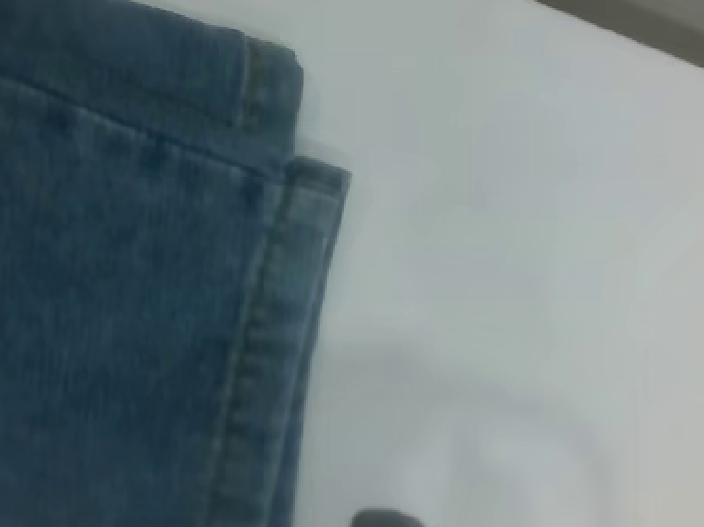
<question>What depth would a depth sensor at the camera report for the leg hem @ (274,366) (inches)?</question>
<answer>15.5</answer>
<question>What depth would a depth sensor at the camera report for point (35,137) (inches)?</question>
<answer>15.0</answer>
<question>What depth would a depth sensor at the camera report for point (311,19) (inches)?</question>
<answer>16.6</answer>
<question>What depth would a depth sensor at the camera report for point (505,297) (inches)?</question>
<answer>16.8</answer>
